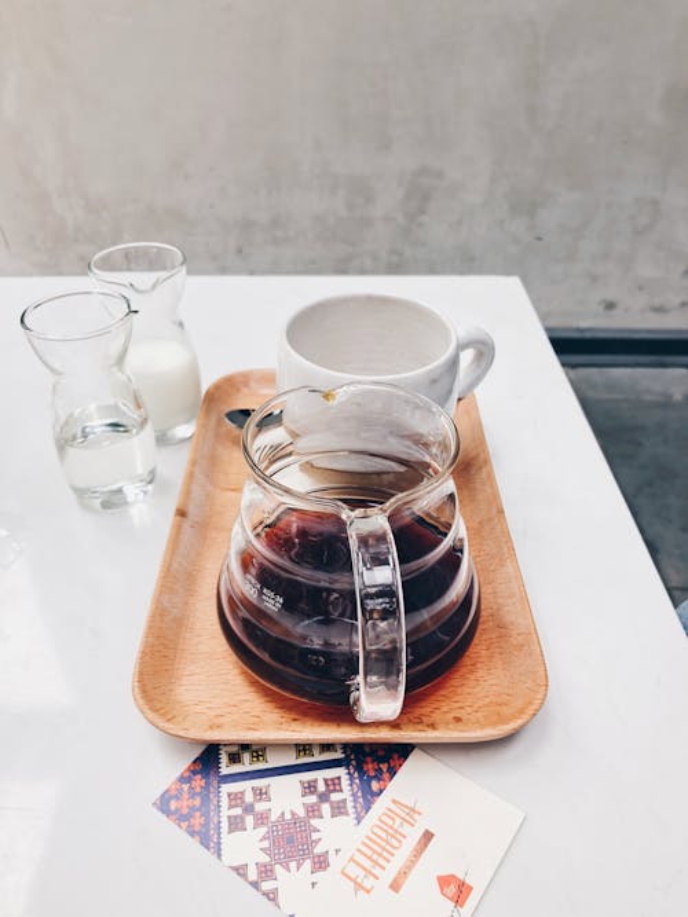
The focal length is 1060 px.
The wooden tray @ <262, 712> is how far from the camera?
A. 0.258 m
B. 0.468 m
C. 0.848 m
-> B. 0.468 m
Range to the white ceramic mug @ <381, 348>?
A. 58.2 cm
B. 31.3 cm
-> A. 58.2 cm
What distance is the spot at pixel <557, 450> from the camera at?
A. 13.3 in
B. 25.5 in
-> B. 25.5 in
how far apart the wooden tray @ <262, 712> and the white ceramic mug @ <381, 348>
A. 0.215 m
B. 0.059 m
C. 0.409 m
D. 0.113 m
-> A. 0.215 m
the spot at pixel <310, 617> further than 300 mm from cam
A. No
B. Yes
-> B. Yes
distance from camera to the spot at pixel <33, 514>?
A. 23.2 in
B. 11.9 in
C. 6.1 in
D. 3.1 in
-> A. 23.2 in
